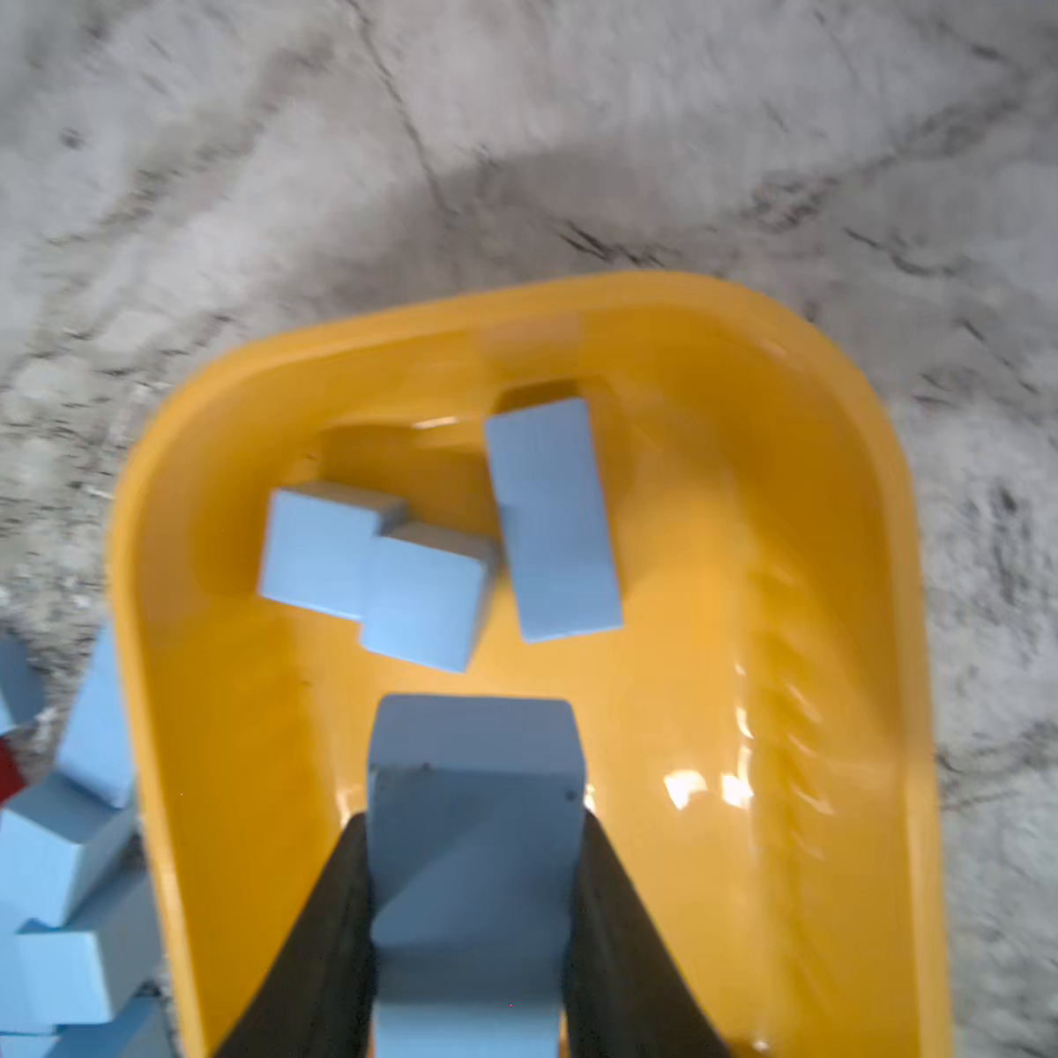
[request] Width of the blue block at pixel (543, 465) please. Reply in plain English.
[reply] 2.9 cm, roughly.
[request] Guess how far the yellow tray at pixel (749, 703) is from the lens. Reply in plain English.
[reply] 17.2 cm.
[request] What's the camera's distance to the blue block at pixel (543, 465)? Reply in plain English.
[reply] 16.2 cm, roughly.
